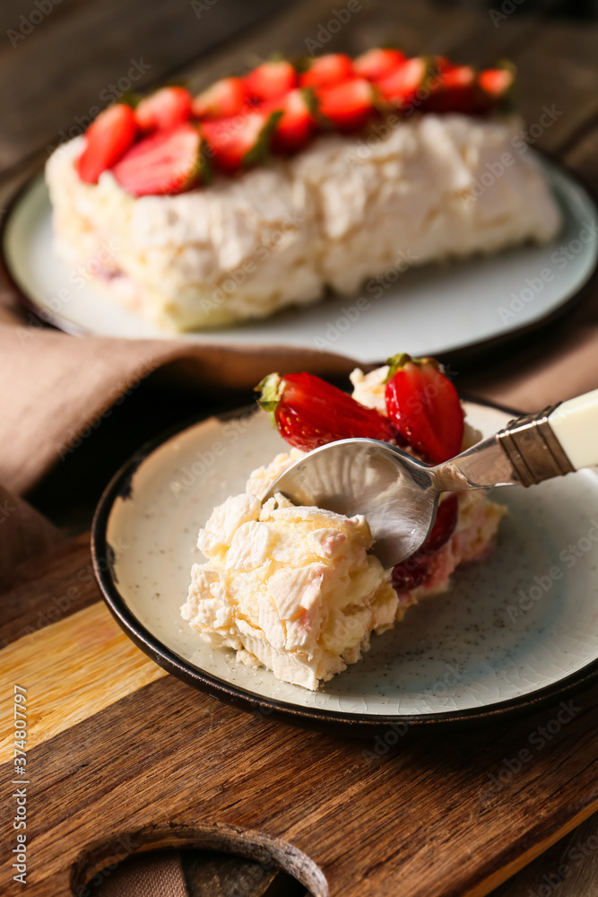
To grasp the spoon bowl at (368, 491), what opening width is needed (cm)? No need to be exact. 4cm
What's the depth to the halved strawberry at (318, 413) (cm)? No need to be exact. 42cm
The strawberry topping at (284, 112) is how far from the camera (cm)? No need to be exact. 60cm
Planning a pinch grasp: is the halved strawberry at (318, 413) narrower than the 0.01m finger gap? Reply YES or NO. NO
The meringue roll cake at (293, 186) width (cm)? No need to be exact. 10cm
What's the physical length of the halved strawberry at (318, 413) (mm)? 45mm
